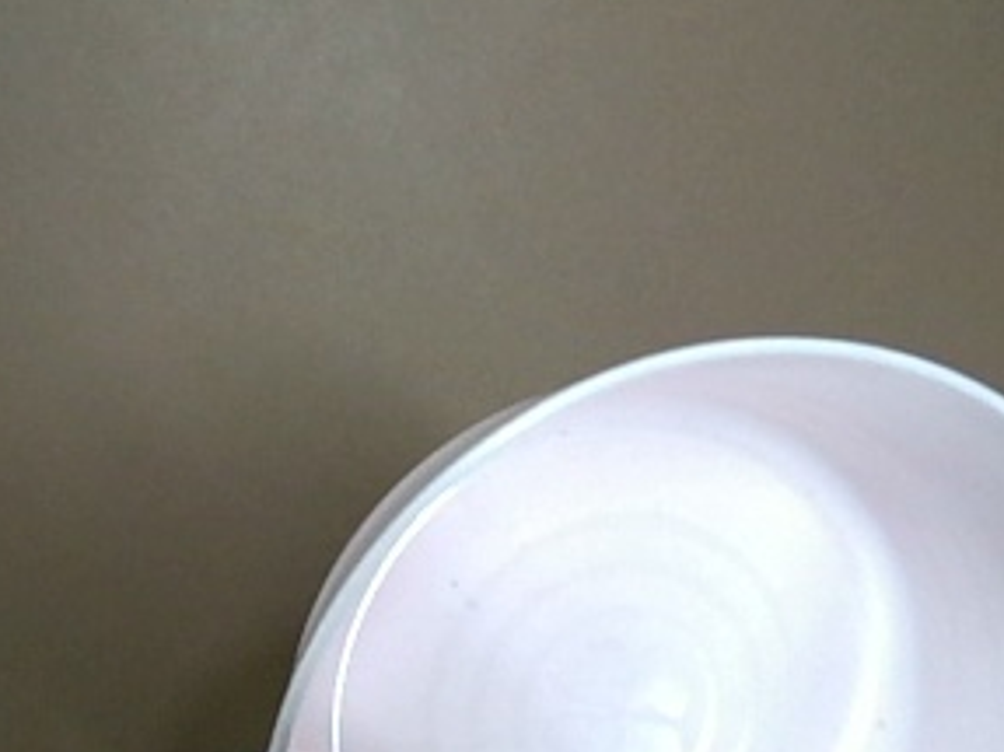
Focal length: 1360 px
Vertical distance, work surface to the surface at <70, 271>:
0 cm
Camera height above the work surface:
38 cm
